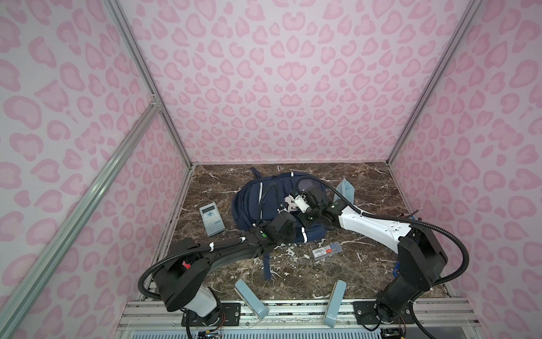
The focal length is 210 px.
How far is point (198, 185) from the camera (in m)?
1.138
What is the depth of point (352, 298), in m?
0.787
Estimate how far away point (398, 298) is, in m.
0.590
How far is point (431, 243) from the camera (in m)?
0.472
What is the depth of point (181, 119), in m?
1.047
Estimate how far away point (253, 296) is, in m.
0.748
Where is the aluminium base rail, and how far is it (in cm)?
(306, 320), 73.7 cm
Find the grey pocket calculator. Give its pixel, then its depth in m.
(213, 223), 0.970 m
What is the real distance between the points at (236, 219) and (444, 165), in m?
0.918
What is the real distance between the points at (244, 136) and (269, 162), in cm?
21.9
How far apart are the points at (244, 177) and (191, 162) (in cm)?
36.1
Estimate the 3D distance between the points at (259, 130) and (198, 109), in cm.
30.9
